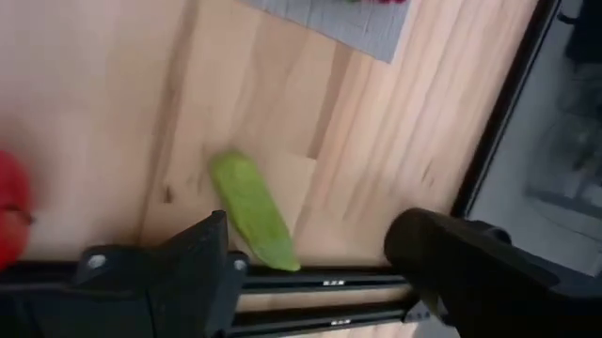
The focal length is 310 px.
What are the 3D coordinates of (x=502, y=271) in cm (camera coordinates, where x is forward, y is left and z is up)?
(6.9, -4.7, -2.3)

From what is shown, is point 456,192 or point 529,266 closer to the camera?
point 529,266

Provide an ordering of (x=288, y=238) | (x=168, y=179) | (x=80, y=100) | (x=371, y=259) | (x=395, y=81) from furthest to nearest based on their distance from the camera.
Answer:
(x=371, y=259)
(x=395, y=81)
(x=288, y=238)
(x=168, y=179)
(x=80, y=100)

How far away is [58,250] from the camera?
0.217 m

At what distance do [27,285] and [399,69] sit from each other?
353 mm

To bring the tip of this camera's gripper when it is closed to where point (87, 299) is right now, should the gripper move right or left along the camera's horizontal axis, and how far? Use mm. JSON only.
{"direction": "left", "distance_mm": 42}

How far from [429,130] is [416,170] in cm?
5.0

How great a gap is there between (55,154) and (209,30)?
0.439ft

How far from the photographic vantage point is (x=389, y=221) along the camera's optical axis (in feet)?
1.243

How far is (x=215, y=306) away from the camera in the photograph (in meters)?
0.264

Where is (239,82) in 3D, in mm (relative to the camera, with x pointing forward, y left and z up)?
(242, 47, 71)

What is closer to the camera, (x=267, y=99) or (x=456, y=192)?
(x=267, y=99)

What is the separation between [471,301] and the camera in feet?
0.265

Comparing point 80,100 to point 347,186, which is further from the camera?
point 347,186

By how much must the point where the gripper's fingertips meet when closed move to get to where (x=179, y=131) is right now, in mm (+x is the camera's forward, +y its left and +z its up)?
(122, 101, 49)

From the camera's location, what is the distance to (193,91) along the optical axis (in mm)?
228

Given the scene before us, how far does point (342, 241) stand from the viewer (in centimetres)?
34.8

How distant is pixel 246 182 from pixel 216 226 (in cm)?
13.9

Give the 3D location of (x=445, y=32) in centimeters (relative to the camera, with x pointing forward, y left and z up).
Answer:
(32.9, -15.9, 15.1)

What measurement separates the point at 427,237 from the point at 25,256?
257mm

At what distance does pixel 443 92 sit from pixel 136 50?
0.318 meters

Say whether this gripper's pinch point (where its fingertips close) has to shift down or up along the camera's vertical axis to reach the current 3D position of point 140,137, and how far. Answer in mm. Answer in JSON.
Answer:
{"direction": "up", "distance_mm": 43}

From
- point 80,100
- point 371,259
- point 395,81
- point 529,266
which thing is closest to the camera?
point 529,266

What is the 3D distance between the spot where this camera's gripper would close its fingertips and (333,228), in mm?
232

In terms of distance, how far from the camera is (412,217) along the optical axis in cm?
37.9

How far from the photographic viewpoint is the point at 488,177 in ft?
1.410

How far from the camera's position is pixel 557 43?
41.5cm
